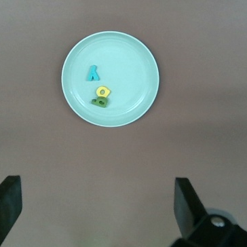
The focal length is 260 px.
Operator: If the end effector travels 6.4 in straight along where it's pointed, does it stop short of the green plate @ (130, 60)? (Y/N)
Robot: Y.
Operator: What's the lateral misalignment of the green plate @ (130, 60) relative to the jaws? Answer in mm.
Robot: 40 to the right
